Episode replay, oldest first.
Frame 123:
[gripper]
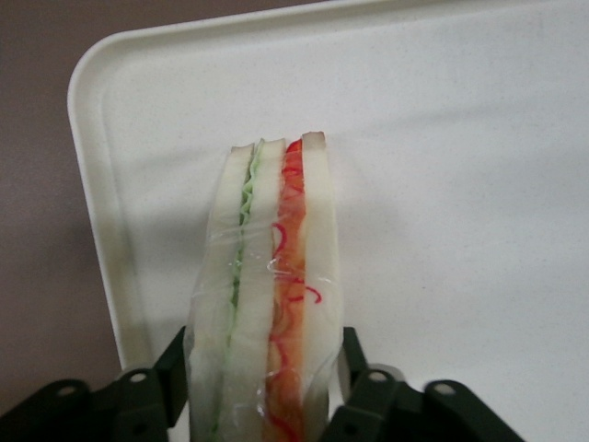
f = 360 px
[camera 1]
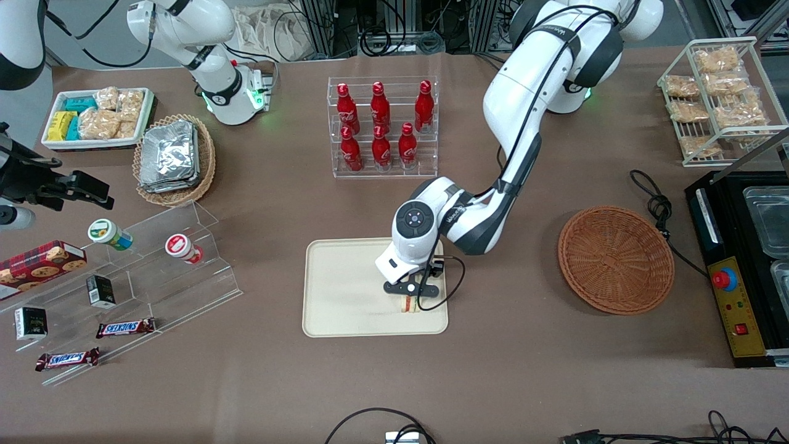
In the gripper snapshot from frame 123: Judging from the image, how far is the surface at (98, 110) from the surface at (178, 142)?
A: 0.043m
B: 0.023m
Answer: A
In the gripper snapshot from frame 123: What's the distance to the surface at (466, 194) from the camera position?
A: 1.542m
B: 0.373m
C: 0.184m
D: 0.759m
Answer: C
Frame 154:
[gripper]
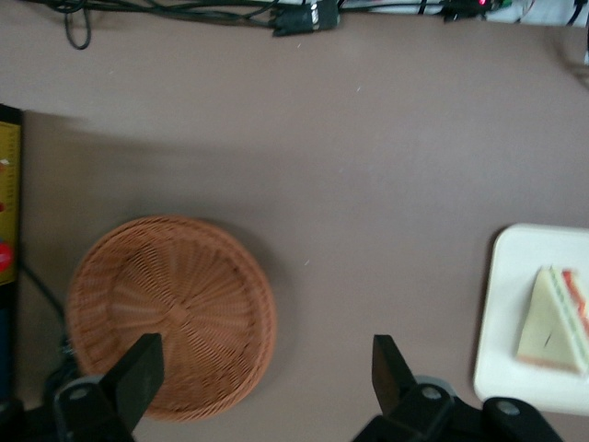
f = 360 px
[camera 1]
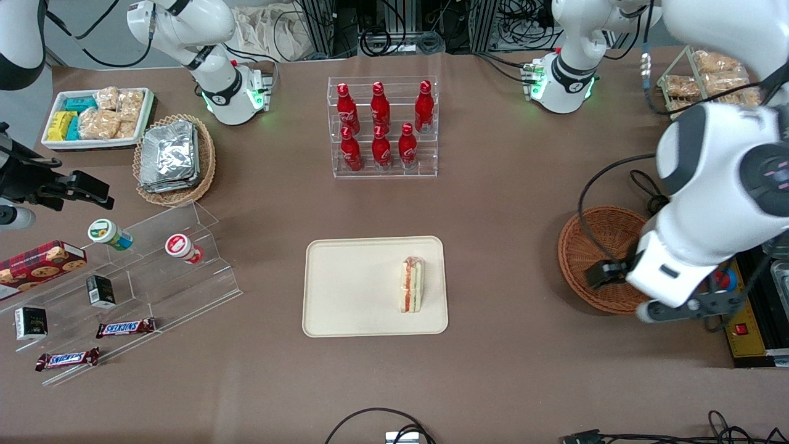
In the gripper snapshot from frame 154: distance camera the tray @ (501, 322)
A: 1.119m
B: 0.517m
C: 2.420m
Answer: B
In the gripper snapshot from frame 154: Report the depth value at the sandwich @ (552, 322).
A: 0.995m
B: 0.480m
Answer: B
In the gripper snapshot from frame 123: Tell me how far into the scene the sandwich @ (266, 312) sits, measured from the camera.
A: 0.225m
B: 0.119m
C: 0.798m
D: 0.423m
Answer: B
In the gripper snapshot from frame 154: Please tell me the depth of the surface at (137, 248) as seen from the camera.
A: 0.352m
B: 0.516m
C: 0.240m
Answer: B
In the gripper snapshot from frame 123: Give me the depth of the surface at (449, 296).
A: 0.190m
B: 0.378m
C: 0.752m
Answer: A
